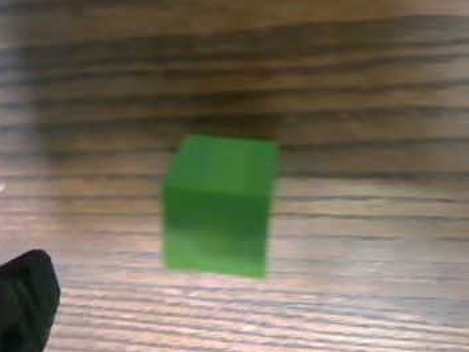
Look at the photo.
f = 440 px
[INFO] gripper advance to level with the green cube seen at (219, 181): 0.5 in
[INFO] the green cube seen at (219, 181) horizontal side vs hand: Left
